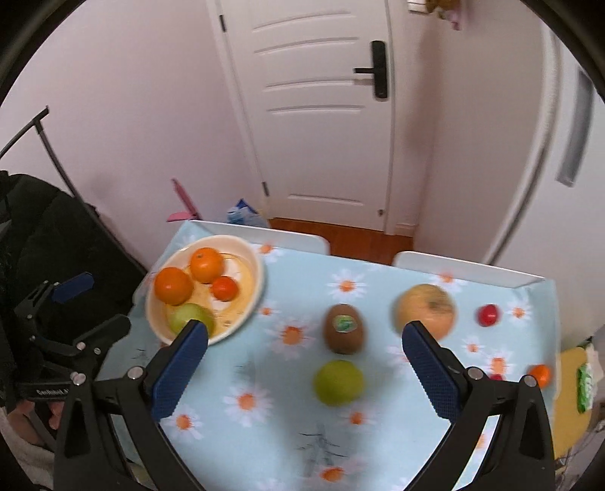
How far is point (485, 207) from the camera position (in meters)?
0.34

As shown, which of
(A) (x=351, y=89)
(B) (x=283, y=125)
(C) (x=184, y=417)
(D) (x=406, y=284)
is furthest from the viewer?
(B) (x=283, y=125)

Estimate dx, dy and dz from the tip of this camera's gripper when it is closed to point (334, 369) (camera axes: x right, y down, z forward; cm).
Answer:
(2.9, 7.2, 7.5)

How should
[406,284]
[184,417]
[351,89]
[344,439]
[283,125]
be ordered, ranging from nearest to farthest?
[344,439]
[184,417]
[406,284]
[351,89]
[283,125]

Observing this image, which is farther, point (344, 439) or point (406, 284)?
point (406, 284)

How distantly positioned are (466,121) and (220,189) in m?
1.11

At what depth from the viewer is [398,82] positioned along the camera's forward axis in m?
0.70

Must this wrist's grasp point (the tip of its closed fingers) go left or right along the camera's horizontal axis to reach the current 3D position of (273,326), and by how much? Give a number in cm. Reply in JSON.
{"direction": "left", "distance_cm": 3.9}

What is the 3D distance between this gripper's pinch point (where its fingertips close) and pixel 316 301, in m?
0.18

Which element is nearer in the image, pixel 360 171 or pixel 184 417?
pixel 184 417

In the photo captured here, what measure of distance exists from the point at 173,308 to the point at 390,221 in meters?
1.26

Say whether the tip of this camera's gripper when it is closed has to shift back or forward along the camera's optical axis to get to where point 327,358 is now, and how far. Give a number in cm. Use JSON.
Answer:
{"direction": "forward", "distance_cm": 12.8}

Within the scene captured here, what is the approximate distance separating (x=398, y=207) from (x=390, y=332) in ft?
3.65

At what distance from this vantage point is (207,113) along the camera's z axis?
0.87 meters

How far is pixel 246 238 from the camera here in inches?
15.39

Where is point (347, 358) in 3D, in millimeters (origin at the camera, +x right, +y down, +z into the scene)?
(53, 120, 253)

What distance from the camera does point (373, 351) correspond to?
0.25 meters

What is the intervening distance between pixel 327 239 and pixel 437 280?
1.14 meters

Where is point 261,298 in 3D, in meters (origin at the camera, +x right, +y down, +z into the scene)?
(-0.060, 0.059, 0.326)

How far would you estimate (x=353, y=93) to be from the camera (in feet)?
2.69

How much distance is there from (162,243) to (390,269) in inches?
34.43

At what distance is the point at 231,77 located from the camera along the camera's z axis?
87.3 centimetres

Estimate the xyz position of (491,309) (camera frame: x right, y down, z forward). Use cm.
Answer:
(25.1, 6.9, 22.7)

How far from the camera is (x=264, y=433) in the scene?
0.20 meters

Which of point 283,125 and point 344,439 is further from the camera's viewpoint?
point 283,125

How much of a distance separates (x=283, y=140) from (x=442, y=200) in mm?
849

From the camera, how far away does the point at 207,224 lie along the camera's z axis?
40.2 centimetres
